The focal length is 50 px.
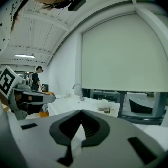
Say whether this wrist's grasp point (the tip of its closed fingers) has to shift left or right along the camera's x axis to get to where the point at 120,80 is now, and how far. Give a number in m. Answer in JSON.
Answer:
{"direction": "right", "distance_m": 0.515}

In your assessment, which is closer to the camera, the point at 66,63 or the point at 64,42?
the point at 66,63

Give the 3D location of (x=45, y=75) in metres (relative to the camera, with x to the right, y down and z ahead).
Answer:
(-2.966, -0.675, 3.170)

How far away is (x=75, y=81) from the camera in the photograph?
0.98m

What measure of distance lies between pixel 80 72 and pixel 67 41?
1.24 metres

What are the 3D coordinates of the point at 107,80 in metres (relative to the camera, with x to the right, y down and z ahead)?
(0.365, -0.058, 0.716)

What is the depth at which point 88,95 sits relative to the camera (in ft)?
4.14

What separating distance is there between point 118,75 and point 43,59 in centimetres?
426.1

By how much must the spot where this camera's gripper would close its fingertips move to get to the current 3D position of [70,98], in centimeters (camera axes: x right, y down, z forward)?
(-24.9, 22.1, 77.2)

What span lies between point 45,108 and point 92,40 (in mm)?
1873

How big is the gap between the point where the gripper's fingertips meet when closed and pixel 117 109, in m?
0.49

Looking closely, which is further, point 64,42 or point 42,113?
point 64,42

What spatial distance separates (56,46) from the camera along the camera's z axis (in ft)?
5.33

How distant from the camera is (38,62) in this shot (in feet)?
9.05

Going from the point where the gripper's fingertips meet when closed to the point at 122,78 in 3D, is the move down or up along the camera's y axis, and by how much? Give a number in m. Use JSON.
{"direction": "up", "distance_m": 0.122}

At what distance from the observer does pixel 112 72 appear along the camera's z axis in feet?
2.19

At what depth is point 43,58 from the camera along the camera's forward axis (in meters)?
2.54

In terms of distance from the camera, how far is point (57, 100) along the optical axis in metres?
0.73

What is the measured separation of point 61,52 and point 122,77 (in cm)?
198.6

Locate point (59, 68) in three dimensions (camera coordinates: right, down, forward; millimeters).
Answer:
(-801, -511, 1498)

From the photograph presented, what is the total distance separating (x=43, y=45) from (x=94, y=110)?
301.7 cm

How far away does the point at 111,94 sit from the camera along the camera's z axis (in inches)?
46.33

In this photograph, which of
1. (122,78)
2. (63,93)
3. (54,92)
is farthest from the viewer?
(54,92)

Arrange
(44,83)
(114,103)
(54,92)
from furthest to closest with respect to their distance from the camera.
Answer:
(44,83) → (54,92) → (114,103)

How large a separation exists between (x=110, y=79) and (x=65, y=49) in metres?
1.55

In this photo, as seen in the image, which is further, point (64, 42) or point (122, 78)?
point (64, 42)

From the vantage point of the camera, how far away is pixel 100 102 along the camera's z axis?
0.50 meters
